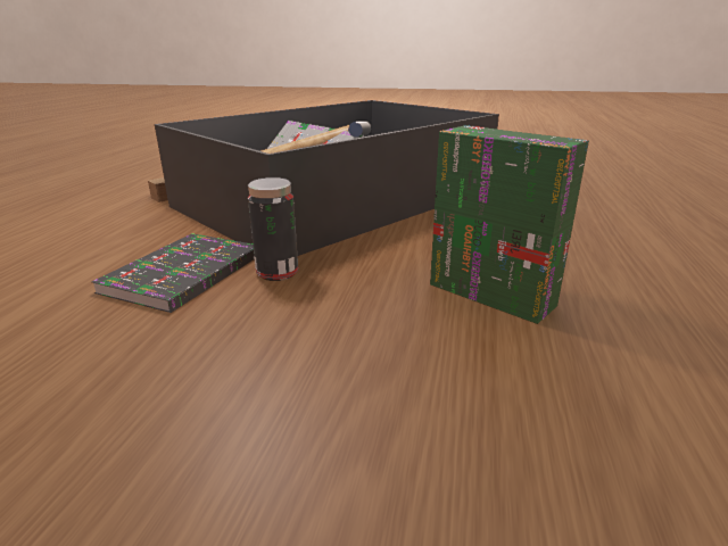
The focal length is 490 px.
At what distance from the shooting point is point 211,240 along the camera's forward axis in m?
0.810

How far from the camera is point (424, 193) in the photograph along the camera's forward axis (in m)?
0.976

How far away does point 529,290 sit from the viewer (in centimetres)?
59.3

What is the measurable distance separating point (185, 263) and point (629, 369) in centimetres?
59.8

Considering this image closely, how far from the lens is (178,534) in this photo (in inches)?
13.70

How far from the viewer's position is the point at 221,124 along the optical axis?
3.443ft

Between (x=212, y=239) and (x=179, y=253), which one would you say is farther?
(x=212, y=239)

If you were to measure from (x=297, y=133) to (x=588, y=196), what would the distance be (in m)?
0.656

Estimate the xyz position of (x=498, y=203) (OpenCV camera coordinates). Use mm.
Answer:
(161, -84, 583)

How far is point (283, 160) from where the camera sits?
719 mm

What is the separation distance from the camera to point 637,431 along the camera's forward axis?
0.437m

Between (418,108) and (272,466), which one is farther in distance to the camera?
(418,108)

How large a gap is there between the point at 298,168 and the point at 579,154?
0.395 metres

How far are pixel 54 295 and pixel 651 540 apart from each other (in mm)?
731

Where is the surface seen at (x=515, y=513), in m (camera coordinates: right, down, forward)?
(0.113, 0.178, 0.362)

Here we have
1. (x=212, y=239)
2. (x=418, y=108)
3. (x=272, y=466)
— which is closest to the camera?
(x=272, y=466)

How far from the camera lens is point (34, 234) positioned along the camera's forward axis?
888 millimetres
